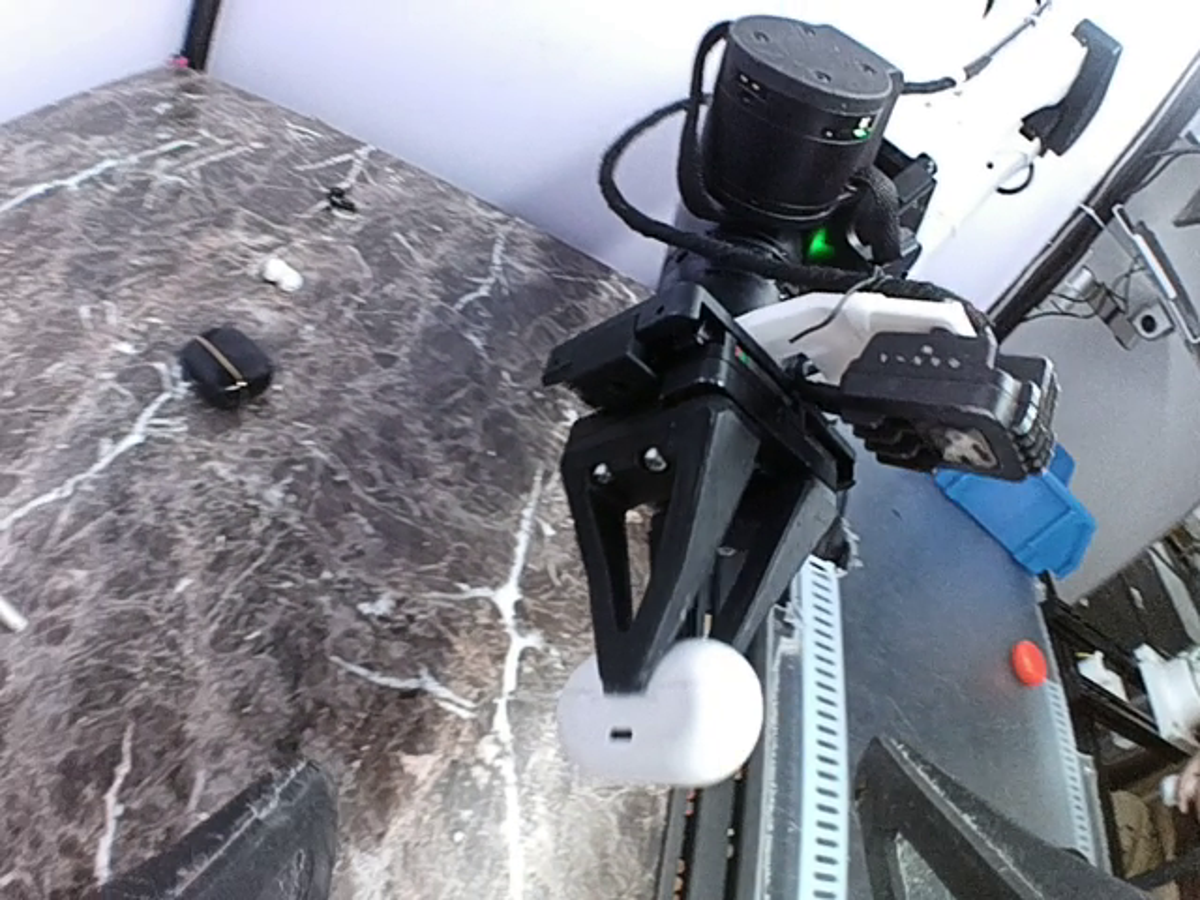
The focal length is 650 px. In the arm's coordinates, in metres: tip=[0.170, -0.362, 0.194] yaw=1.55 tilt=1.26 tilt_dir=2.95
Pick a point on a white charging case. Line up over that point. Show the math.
White charging case: pixel (685, 732)
Where the gripper would land: (383, 887)
Error right in the picture: about 0.041 m
Error up in the picture: about 0.029 m
Picture right, in the arm's axes = (cos(yaw), sin(yaw)) = (cos(1.55), sin(1.55)) = (0.021, 1.000)
Picture up, in the arm's axes = (-sin(yaw), cos(yaw)) = (-1.000, 0.021)
Move = error right * picture right + error up * picture up = 0.041 * (0.021, 1.000) + 0.029 * (-1.000, 0.021) = (-0.028, 0.042) m
Goal = tip + move = (0.170, -0.362) + (-0.028, 0.042) = (0.142, -0.320) m
Distance to move = sqrt((-0.028)^2 + 0.042^2) = 0.050 m
Already lined up (within 0.02 m)? 0.050 >= 0.02, so no
